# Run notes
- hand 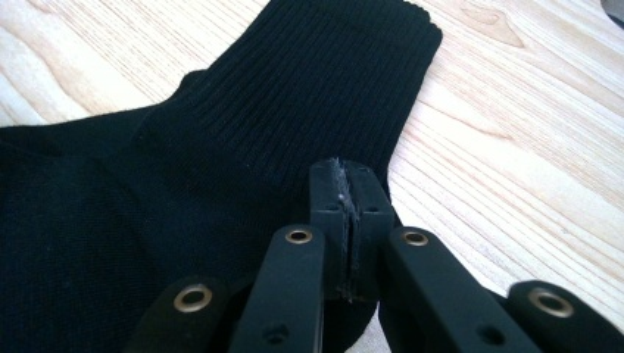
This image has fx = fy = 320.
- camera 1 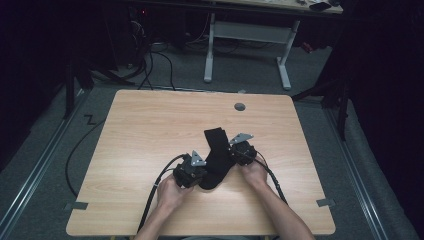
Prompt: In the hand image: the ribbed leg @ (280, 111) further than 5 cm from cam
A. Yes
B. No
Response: A

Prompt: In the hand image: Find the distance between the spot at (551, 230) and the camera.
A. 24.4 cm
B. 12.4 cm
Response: B

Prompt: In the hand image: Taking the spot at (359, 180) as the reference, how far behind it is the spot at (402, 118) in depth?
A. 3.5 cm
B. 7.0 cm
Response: A

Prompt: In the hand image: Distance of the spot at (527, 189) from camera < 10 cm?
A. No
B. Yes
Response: A

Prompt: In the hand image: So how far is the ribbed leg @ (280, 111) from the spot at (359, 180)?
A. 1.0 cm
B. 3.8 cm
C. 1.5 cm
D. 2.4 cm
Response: B

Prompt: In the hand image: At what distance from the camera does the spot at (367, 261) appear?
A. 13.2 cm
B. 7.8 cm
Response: B

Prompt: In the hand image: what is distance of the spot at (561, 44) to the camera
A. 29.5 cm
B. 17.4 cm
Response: B

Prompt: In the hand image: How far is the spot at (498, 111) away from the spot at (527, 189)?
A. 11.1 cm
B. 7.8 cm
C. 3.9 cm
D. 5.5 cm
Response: C

